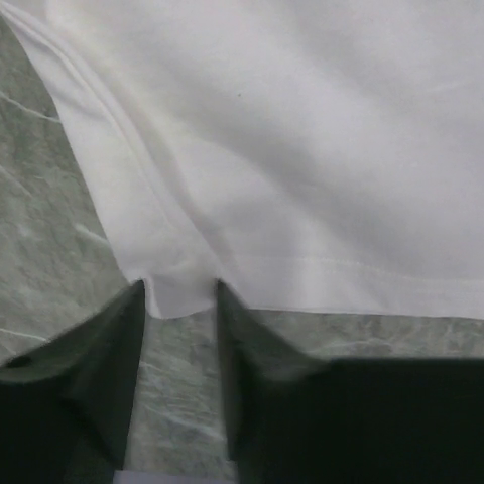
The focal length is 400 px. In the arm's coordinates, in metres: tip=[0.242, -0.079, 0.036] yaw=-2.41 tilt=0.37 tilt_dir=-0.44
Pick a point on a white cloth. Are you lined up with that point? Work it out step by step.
White cloth: pixel (303, 151)
Where the gripper would land: (187, 260)
Offset right in the picture ~ 0.042 m
Offset up in the picture ~ 0.047 m
Picture right, in the arm's axes = (cos(yaw), sin(yaw)) = (cos(-2.41), sin(-2.41)) = (-0.744, -0.668)
Picture up, in the arm's axes = (-sin(yaw), cos(yaw)) = (0.668, -0.744)
Move = offset right * picture right + offset up * picture up = 0.042 * (-0.744, -0.668) + 0.047 * (0.668, -0.744) = (0.000, -0.063) m
New position = tip + move = (0.242, -0.079) + (0.000, -0.063) = (0.242, -0.142) m
Length of the move = sqrt(0.000**2 + (-0.063)**2) = 0.063 m
Lined up (within 0.02 m)? 0.063 >= 0.02, so no
